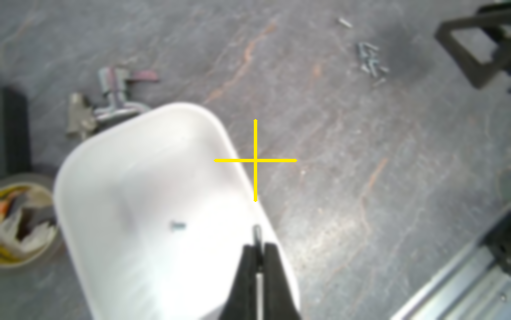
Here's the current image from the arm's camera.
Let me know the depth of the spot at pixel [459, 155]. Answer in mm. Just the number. 286
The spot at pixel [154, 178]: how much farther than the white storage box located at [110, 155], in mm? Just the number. 34
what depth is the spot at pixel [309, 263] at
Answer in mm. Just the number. 234
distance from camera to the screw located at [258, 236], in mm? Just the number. 81
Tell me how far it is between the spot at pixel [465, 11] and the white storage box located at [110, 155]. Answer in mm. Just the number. 638
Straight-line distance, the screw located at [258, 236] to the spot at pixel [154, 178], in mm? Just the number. 199
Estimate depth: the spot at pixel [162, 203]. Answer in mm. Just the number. 225
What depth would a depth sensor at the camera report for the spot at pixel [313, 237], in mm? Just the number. 240
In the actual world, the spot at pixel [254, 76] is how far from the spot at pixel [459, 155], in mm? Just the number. 347
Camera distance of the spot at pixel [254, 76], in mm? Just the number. 270
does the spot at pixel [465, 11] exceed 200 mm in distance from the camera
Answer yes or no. yes
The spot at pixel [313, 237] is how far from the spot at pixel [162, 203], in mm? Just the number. 202
